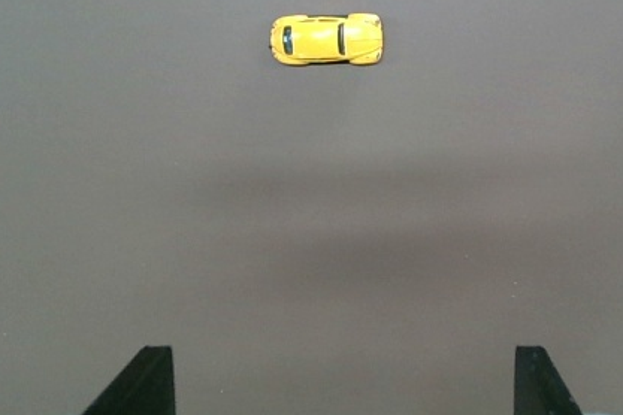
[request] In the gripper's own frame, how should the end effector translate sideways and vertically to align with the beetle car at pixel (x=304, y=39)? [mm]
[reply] 62 mm to the left and 118 mm up.
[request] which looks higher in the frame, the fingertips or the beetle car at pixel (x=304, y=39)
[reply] The beetle car at pixel (x=304, y=39).
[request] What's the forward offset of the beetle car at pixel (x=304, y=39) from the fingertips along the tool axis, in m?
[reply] About 0.379 m.
